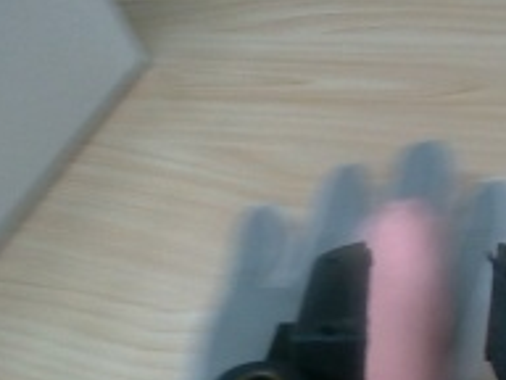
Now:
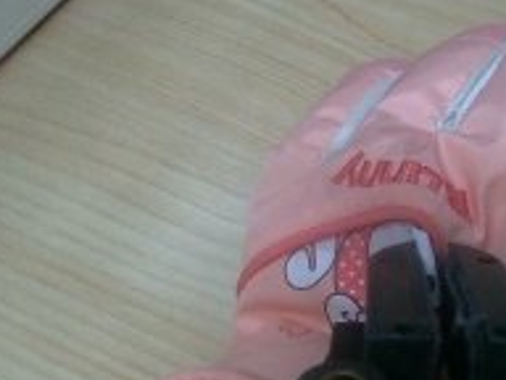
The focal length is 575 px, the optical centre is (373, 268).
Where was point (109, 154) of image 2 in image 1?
[73, 299]
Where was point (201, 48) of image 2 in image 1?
[138, 205]
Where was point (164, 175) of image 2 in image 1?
[113, 307]
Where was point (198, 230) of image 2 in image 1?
[140, 344]
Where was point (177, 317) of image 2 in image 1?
out of view
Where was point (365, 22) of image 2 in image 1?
[259, 159]
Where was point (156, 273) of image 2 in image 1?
out of view
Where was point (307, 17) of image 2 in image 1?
[215, 164]
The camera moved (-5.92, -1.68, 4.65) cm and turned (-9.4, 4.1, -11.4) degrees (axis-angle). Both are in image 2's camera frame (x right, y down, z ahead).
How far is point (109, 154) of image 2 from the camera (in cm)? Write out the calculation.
In image 1: (73, 299)
Lens distortion: small
With the camera's turn undone = (73, 299) rotated by (9.4, -4.1, 11.4) degrees = (24, 137)
Parallax in x = 24 - 109 = -85 px
Pixels from centre = 24 - 373 = -349 px
Depth = (focal length * move right - pixels from centre * move ahead) / parallax = (575 * (-5.92) - (-349) * 4.65) / (-85) = (-3404 - (-1622.85)) / (-85) = -1781.15 / (-85) = 21.0 cm
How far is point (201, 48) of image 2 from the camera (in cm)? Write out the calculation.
In image 1: (138, 205)
Lens distortion: small
With the camera's turn undone = (138, 205) rotated by (9.4, -4.1, 11.4) degrees = (106, 50)
Parallax in x = 106 - 201 = -95 px
Pixels from centre = 106 - 373 = -267 px
Depth = (focal length * move right - pixels from centre * move ahead) / parallax = (575 * (-5.92) - (-267) * 4.65) / (-95) = (-3404 - (-1241.55)) / (-95) = -2162.45 / (-95) = 22.8 cm
